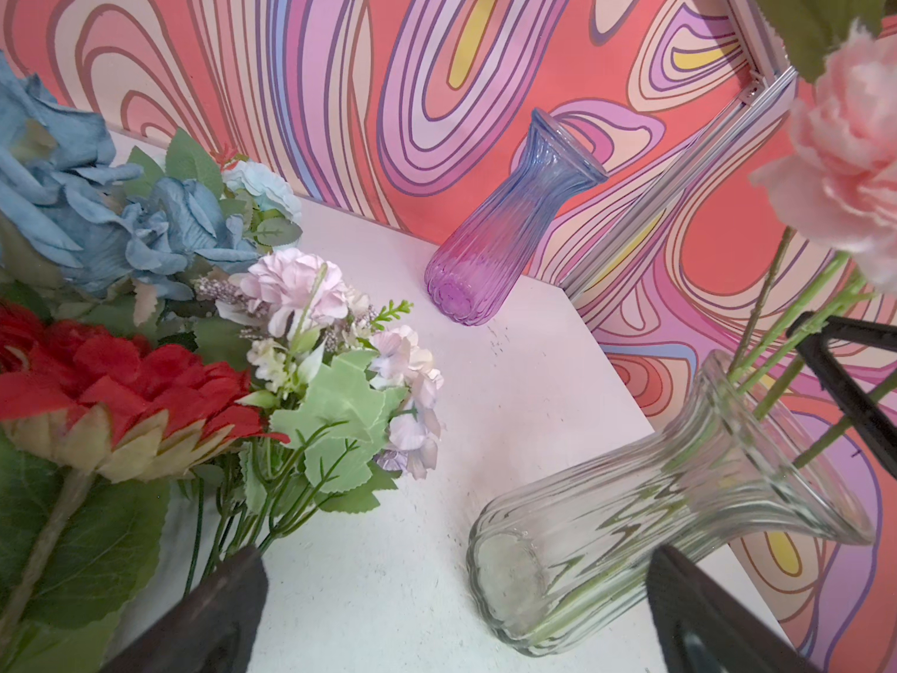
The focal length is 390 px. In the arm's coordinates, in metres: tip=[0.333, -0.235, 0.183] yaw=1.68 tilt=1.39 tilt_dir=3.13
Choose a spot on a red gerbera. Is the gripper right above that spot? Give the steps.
Red gerbera: at (106, 404)
Going straight down, the gripper lands: below the image
Offset right in the image ≈ -0.090 m
Offset up in the image ≈ 0.037 m
Image right, in the arm's axes = (cos(yaw), sin(yaw)) = (cos(1.68), sin(1.68)) = (-0.109, 0.994)
Image up, in the arm's axes = (-sin(yaw), cos(yaw)) = (-0.994, -0.109)
Move = offset right × image right + offset up × image up = -0.090 × (-0.109, 0.994) + 0.037 × (-0.994, -0.109) = (-0.027, -0.093) m
Target = tip + move = (0.333, -0.235) + (-0.027, -0.093) = (0.306, -0.328) m
Length of the move = √((-0.027)² + (-0.093)²) = 0.097 m
Lined up (within 0.02 m)? 0.097 ≥ 0.02, so no
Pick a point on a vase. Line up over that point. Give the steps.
Vase: at (474, 270)
Going straight down, the gripper lands: below the image
Offset right in the image ≈ 0.091 m
Offset up in the image ≈ 0.363 m
Image right, in the arm's axes = (cos(yaw), sin(yaw)) = (cos(1.68), sin(1.68)) = (-0.109, 0.994)
Image up, in the arm's axes = (-sin(yaw), cos(yaw)) = (-0.994, -0.109)
Move = offset right × image right + offset up × image up = 0.091 × (-0.109, 0.994) + 0.363 × (-0.994, -0.109) = (-0.371, 0.051) m
Target = tip + move = (0.333, -0.235) + (-0.371, 0.051) = (-0.038, -0.184) m
Length of the move = √((-0.371)² + 0.051²) = 0.374 m
Lined up before the move (within 0.02 m)? 0.374 ≥ 0.02, so no
